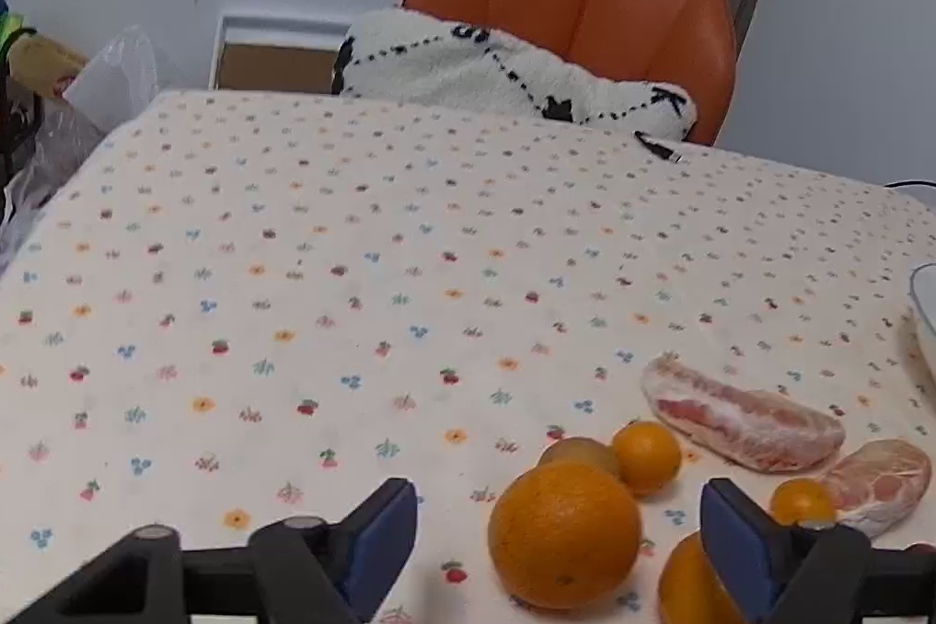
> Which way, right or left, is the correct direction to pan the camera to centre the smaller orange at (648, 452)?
right
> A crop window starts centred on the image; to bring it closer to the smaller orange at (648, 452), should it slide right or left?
right
